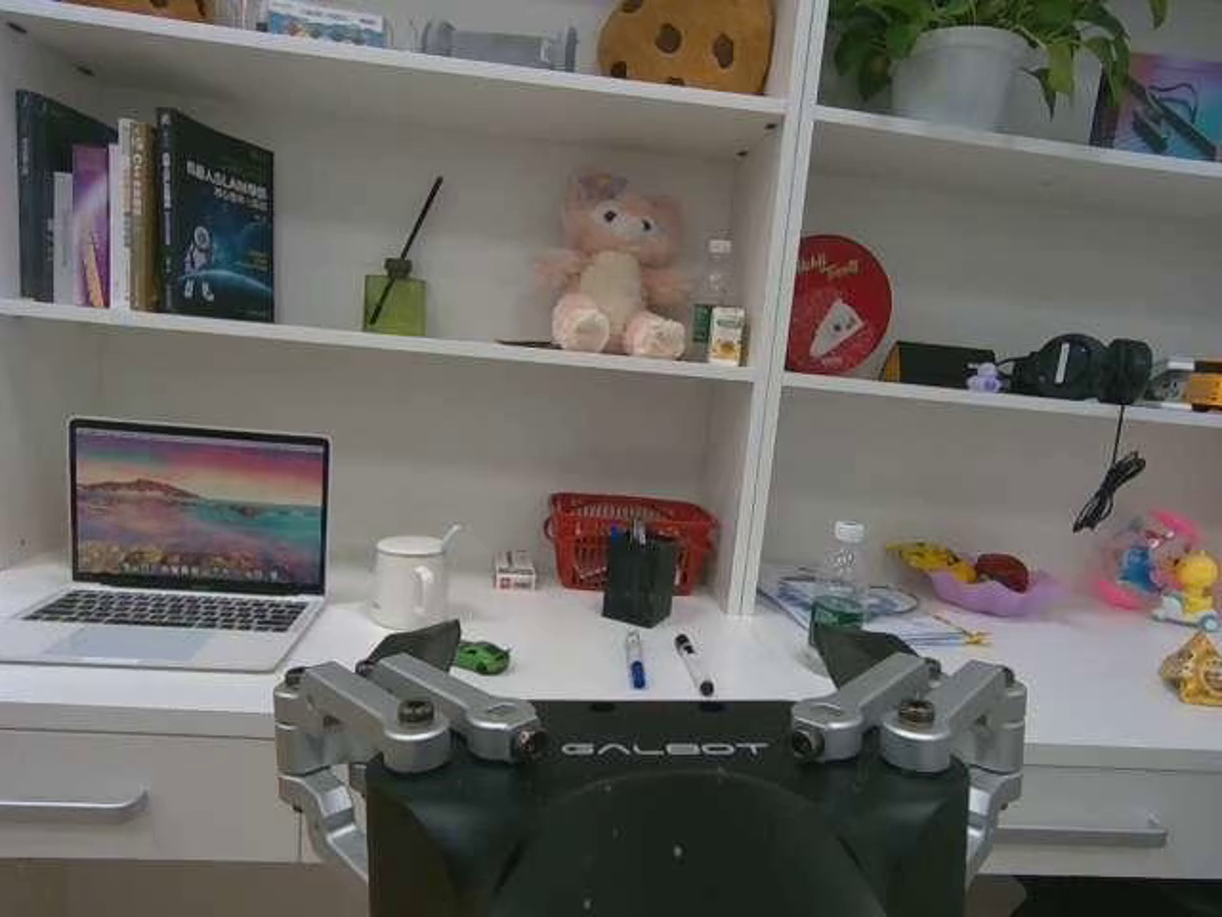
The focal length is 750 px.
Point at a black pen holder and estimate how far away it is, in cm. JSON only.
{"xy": [638, 593], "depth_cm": 93.5}
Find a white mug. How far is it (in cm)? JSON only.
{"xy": [409, 577], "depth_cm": 84.1}
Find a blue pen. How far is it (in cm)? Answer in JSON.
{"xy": [634, 635], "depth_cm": 89.7}
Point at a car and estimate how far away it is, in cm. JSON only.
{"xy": [482, 658], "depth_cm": 75.7}
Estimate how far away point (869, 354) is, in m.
1.21
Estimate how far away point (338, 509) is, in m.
1.16
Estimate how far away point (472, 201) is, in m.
1.11
